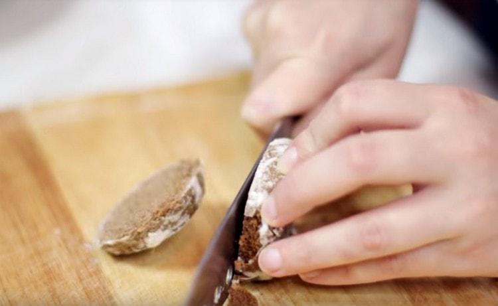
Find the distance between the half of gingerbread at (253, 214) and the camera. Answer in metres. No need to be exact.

Approx. 0.40 m

